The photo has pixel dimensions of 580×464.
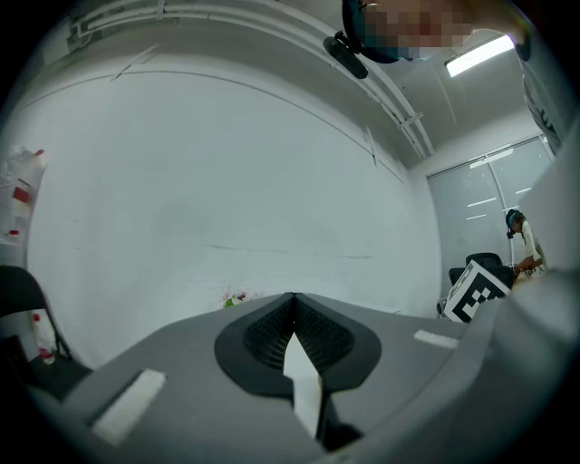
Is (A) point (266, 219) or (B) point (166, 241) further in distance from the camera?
(A) point (266, 219)

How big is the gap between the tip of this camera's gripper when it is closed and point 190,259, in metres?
0.488

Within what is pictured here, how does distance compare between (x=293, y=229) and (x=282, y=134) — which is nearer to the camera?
(x=293, y=229)

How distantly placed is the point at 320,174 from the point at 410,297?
5.895 ft

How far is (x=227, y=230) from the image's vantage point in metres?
0.502

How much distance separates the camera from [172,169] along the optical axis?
42.0cm

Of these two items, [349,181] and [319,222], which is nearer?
[319,222]

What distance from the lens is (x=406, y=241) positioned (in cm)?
129.3

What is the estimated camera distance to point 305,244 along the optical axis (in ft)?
2.161

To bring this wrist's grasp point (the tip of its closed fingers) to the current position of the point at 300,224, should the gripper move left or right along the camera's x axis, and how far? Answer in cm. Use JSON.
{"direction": "right", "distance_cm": 3.6}

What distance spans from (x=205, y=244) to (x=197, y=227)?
6.9cm

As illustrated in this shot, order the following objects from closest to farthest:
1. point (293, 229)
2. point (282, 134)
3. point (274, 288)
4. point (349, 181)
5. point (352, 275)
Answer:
point (274, 288)
point (293, 229)
point (282, 134)
point (352, 275)
point (349, 181)

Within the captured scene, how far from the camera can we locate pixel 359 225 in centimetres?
88.0

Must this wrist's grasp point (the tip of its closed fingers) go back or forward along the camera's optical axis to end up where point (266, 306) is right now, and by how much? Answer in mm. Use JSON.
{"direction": "back", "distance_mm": 21}

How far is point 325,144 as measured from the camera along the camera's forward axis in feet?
2.815

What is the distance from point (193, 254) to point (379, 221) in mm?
1250

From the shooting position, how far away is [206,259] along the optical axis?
1.476 feet

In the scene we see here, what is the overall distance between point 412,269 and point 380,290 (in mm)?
905

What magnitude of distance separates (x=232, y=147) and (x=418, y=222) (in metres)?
2.528

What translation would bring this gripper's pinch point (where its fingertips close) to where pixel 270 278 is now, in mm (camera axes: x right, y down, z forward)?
(-95, 150, 443)

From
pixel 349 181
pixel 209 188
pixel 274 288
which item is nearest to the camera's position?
pixel 209 188

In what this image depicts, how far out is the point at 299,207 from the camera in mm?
673

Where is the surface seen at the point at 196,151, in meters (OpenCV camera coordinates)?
(-0.409, -0.339, 0.472)

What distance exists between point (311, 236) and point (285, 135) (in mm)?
600

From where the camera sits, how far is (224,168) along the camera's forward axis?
525 millimetres

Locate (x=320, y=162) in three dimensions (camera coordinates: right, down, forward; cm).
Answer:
(18.2, -42.5, 79.6)

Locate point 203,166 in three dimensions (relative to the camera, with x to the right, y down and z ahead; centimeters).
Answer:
(-36.6, -26.7, 48.3)
